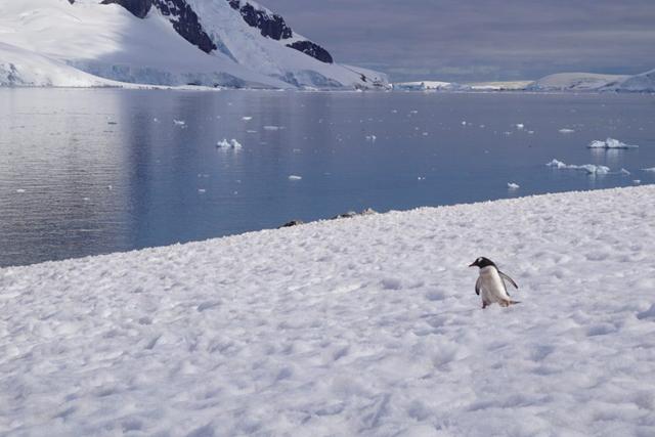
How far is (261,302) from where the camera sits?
438 inches

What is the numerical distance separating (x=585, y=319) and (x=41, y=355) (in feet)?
23.6

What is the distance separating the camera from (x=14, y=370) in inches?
351

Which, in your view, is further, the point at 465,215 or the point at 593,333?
the point at 465,215

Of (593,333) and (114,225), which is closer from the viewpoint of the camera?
(593,333)

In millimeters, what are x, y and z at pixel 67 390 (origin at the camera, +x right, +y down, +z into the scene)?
(-2930, 1934, 7703)

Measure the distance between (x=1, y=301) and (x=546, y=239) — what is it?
36.7 ft

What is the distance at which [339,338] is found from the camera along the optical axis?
27.5 feet

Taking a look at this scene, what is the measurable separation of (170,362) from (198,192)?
116 feet

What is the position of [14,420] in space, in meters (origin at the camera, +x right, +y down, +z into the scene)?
(-3.19, 2.06, 6.98)

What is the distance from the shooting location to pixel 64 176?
4684cm

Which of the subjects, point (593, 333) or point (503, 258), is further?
point (503, 258)

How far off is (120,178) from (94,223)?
13926mm

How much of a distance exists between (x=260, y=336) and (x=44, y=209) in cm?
3084

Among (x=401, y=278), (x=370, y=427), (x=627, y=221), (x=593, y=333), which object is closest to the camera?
(x=370, y=427)

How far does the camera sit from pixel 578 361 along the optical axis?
6.32 meters

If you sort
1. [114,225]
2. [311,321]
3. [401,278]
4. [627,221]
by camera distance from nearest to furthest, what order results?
[311,321], [401,278], [627,221], [114,225]

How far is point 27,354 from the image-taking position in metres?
9.78

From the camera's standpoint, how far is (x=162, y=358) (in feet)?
28.2

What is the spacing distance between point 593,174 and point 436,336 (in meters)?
47.4

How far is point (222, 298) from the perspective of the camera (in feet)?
38.3

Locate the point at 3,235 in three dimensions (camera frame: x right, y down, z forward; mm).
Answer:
(-14691, 789, 31062)

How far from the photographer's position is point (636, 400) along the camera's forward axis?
539 centimetres
